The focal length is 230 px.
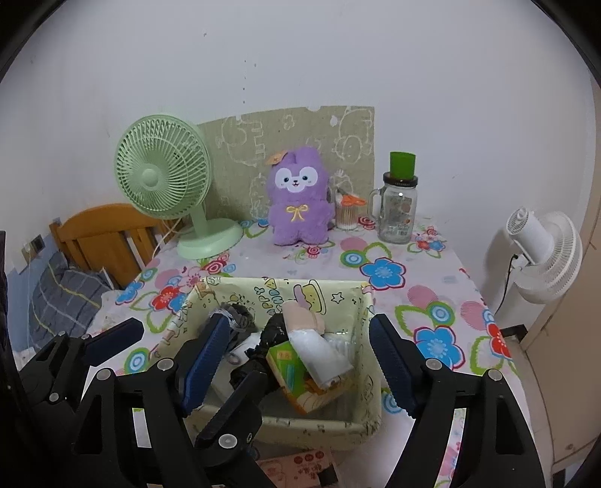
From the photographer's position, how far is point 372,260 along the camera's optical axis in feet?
1.38

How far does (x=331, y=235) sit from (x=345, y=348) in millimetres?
298

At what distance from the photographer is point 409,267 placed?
39.0cm

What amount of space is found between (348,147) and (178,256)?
1.566 ft

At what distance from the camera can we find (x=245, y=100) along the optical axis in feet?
1.46

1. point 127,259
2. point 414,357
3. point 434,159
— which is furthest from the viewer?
point 127,259

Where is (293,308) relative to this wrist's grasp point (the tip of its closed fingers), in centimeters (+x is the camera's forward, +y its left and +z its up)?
(8.9, 0.6, -1.3)

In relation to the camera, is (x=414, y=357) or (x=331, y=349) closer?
(x=414, y=357)

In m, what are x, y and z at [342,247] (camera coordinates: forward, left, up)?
(0.469, -0.090, 0.020)

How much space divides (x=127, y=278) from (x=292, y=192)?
2.709ft

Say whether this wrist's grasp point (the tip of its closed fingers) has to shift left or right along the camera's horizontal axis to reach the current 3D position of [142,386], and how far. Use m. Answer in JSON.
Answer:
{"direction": "left", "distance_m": 0.056}

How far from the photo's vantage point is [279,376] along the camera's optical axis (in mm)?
186

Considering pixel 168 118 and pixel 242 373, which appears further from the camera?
pixel 168 118

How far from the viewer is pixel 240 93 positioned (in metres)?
0.43

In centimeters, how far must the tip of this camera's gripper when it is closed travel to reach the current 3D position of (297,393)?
9.2

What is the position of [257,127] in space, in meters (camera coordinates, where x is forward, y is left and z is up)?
(0.485, 0.098, 0.308)

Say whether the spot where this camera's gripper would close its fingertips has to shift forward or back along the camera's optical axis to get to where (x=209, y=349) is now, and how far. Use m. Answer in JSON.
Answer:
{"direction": "back", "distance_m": 0.041}

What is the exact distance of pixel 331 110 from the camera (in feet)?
1.47

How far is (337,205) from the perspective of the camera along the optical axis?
0.50 m

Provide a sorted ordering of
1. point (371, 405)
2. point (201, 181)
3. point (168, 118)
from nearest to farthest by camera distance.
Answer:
1. point (371, 405)
2. point (168, 118)
3. point (201, 181)

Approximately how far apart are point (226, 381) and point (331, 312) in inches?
5.48

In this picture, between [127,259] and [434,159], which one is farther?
[127,259]

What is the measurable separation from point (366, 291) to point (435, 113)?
500mm

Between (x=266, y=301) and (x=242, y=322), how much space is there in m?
0.04

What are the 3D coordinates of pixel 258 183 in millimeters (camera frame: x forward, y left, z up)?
(568, 102, 188)

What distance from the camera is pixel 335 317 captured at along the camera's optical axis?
0.25 metres

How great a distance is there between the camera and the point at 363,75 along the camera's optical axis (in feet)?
1.27
